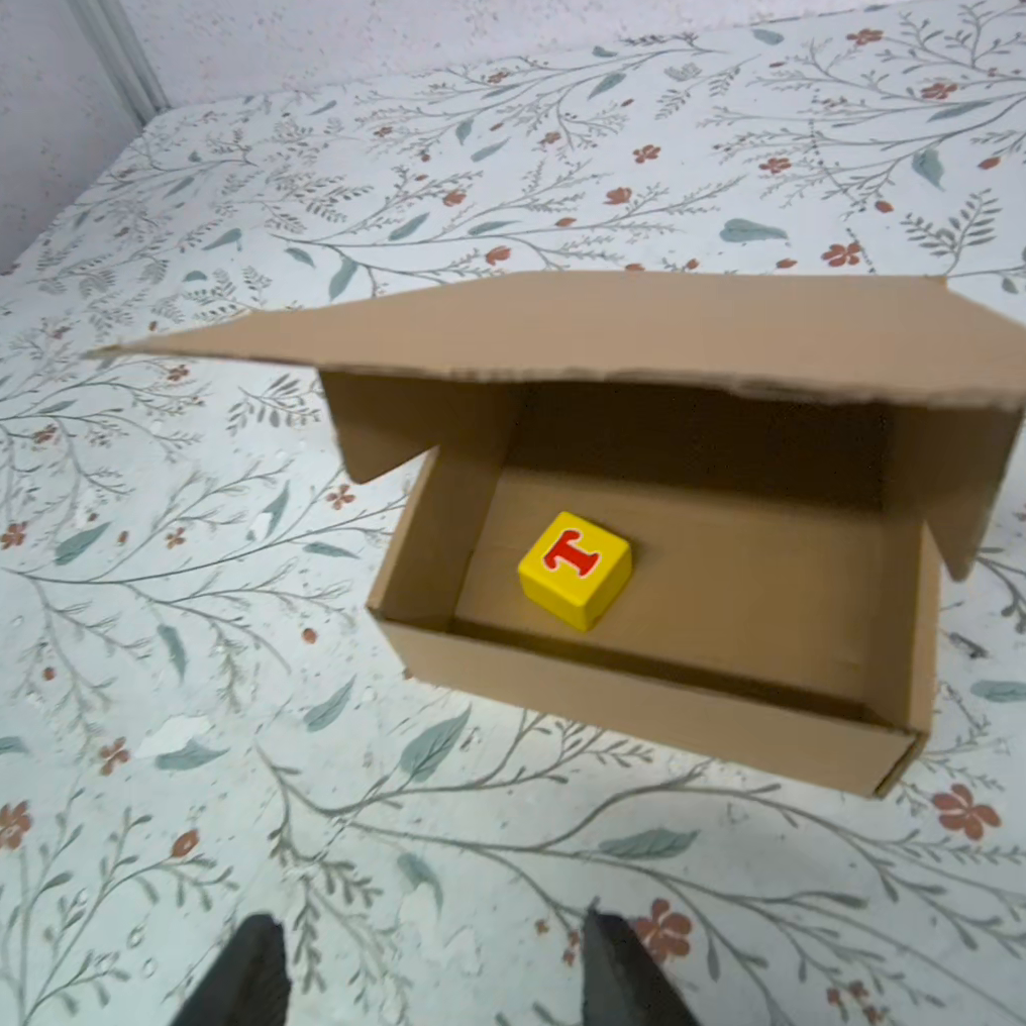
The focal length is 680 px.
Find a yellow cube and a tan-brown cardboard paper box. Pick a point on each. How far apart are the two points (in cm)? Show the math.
Yellow cube: pixel (574, 572), depth ≈ 24.0 cm
Tan-brown cardboard paper box: pixel (748, 504), depth ≈ 25.8 cm
Difference in the image plane ≈ 7.4 cm
Depth difference = 25.8 − 24.0 = 1.8 cm
Distance = √(difference in the image plane² + depth difference²) = √(7.4² + 1.8²) = 7.6 cm
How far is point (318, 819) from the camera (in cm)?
24.0
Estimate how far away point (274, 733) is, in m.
0.263
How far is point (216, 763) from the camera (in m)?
0.263
